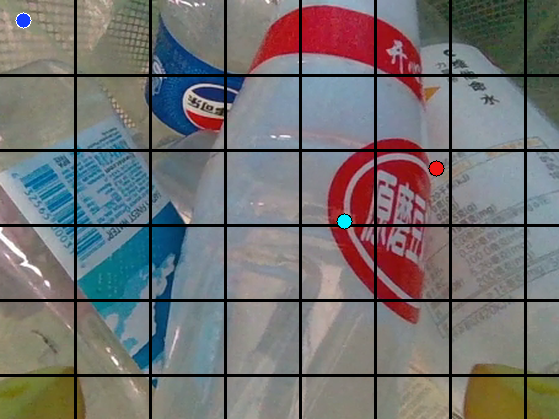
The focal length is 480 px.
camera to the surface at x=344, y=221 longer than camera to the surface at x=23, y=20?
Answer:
No
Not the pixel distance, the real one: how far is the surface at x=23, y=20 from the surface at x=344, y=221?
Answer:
Estimated: 128 mm.
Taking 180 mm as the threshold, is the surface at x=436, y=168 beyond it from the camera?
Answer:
No
